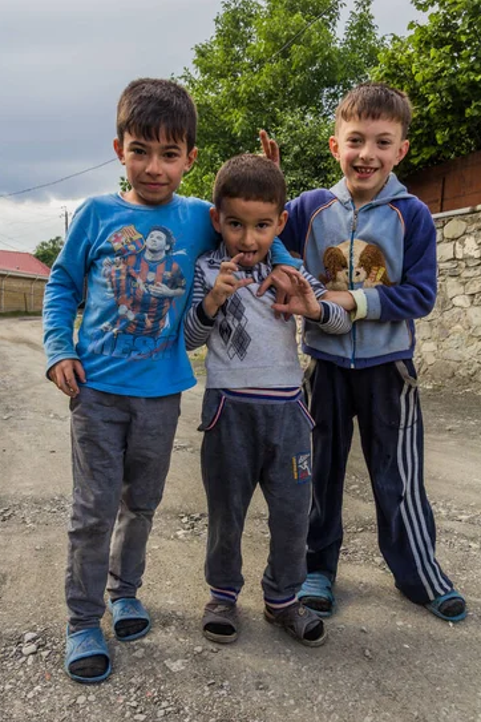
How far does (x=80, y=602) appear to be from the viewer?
2110mm

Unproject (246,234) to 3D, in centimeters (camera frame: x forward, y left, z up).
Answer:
(207, -2, 43)

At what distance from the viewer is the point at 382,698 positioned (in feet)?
6.28

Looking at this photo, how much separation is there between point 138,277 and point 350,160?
3.00 feet

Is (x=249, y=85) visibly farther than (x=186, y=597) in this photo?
Yes

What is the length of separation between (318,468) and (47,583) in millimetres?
1264

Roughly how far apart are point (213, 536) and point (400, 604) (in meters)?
0.88

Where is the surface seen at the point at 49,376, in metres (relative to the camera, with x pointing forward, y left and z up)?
(2.10, 0.67, -0.06)

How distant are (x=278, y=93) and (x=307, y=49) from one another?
142cm

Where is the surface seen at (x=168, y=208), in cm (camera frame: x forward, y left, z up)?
(217, 26, 55)

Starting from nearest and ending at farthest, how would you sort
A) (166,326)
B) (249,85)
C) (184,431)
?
1. (166,326)
2. (184,431)
3. (249,85)

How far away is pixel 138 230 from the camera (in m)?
2.10

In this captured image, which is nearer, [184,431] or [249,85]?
[184,431]

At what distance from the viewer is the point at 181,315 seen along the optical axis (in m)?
2.20

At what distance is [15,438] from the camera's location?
5128 mm

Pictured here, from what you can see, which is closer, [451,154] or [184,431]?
[184,431]

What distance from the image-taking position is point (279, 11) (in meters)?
17.6

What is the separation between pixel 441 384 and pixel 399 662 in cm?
586

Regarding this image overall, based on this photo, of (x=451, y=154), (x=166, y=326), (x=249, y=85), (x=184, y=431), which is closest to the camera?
(x=166, y=326)

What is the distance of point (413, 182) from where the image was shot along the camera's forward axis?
27.8 feet

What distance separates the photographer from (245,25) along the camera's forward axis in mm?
19316

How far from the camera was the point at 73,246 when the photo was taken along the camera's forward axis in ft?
6.90

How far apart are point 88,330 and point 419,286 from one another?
48.8 inches
